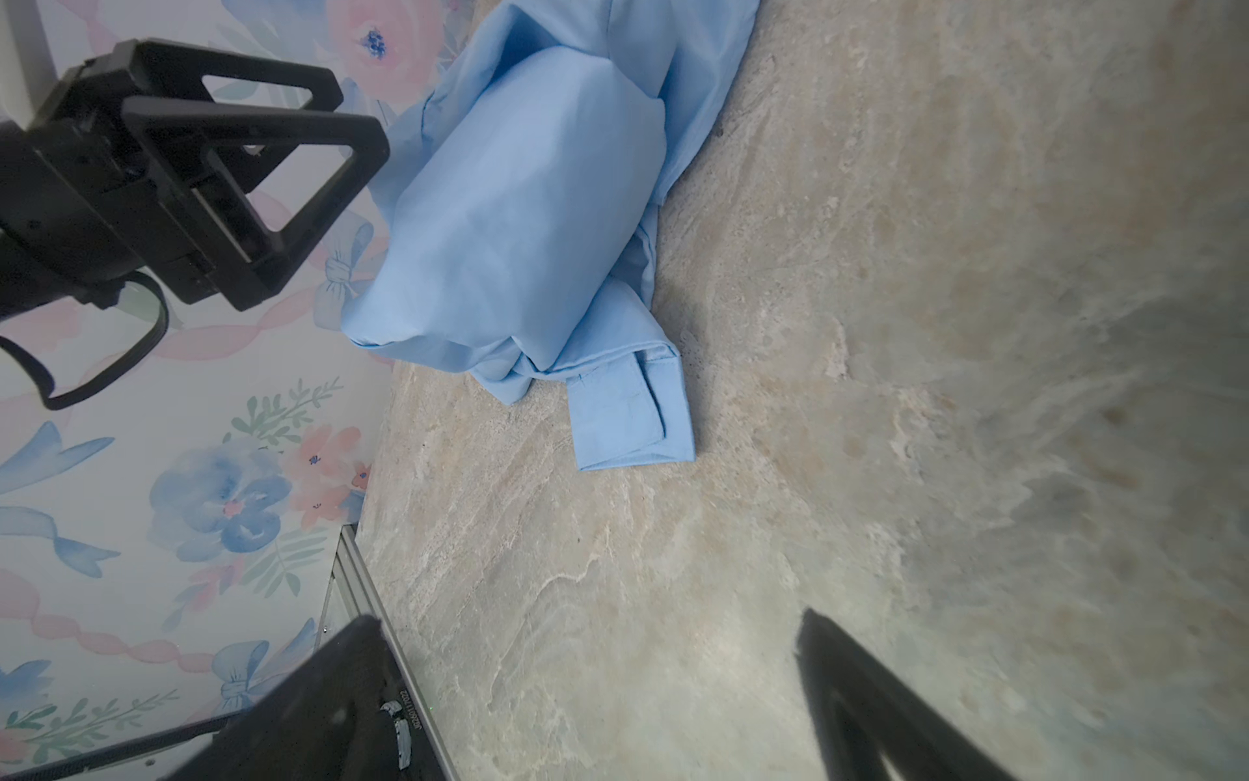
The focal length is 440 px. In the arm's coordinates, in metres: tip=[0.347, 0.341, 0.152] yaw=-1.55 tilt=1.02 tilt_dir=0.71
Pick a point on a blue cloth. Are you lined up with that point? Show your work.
Blue cloth: pixel (544, 150)
Where the gripper would land, going straight down: (815, 573)
Gap right in the image ~ -0.058 m
Gap up in the image ~ 0.172 m
Image right, in the arm's axes = (cos(yaw), sin(yaw)) = (cos(-1.55), sin(-1.55)) = (0.021, -1.000)
Image up, in the arm's axes = (-sin(yaw), cos(yaw)) = (1.000, 0.021)
Move = gap right * image right + gap up * image up = -0.058 * (0.021, -1.000) + 0.172 * (1.000, 0.021) = (0.171, 0.062) m
Target = tip + move = (0.347, 0.341) + (0.171, 0.062) = (0.518, 0.403) m
Length of the move = sqrt(0.171**2 + 0.062**2) = 0.182 m
Lined up (within 0.02 m)? 0.182 >= 0.02, so no
